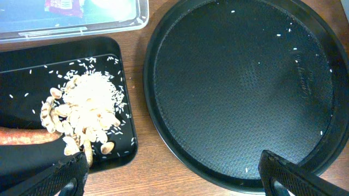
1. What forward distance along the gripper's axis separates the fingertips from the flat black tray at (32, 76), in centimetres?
Roughly 18.9 centimetres
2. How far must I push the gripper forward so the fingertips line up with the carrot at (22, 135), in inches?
Roughly 4.7 inches
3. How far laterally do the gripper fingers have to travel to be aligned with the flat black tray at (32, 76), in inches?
Left: 8.7 inches
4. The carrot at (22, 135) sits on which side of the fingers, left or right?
Left
